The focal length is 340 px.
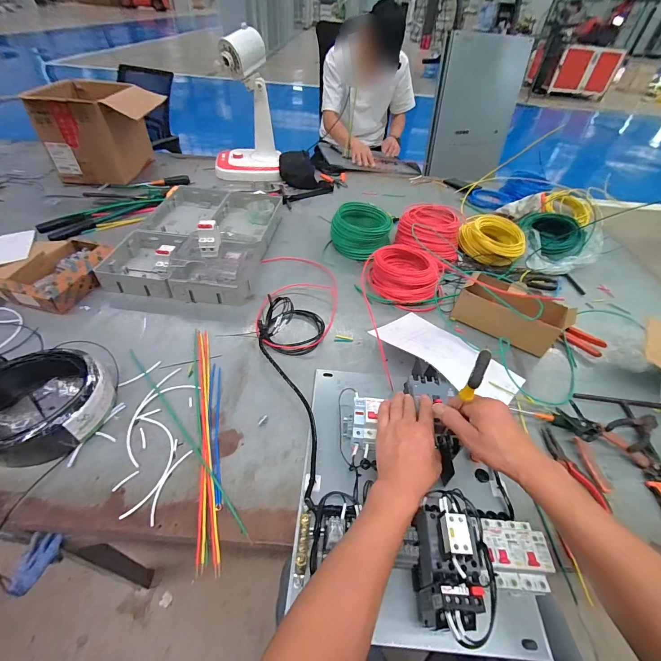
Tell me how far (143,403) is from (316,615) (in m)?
0.459

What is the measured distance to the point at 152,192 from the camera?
1147mm

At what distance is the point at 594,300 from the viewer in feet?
3.060

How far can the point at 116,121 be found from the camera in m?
1.149

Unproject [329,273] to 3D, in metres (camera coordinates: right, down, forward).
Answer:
(-0.003, -0.155, 0.921)

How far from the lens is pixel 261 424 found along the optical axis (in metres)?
0.597

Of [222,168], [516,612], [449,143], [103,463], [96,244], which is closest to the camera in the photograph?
[516,612]

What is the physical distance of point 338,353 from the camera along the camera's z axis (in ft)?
2.421

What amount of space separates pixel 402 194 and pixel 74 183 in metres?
1.203

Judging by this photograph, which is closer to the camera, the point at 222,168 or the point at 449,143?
the point at 222,168

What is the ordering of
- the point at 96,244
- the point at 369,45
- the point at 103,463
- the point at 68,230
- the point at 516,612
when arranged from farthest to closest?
the point at 369,45, the point at 68,230, the point at 96,244, the point at 103,463, the point at 516,612

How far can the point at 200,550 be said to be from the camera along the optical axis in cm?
45.5

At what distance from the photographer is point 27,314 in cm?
72.8

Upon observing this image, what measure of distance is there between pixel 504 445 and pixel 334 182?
1209 mm

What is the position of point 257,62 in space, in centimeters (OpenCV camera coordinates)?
(-25.7, -94.9, 119.2)

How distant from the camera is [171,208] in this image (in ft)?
3.488

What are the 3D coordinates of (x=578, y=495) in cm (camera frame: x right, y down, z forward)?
(27.6, 18.3, 37.5)

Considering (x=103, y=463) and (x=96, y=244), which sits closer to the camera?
(x=103, y=463)

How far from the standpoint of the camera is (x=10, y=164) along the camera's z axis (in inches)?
50.34

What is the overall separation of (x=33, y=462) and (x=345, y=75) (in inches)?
74.67

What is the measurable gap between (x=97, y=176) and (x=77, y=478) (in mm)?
1123

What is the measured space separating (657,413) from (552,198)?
0.900m
